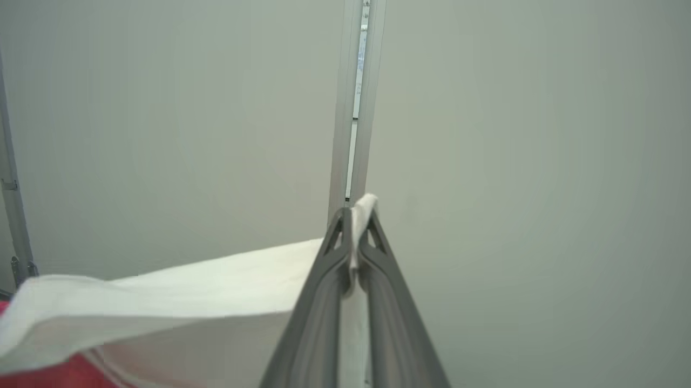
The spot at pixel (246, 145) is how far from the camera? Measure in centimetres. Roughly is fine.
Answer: 62
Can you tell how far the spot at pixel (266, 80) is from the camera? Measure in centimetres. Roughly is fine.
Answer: 57
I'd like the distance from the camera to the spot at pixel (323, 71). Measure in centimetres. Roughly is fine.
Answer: 55
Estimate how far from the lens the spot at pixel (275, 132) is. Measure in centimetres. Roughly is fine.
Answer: 60
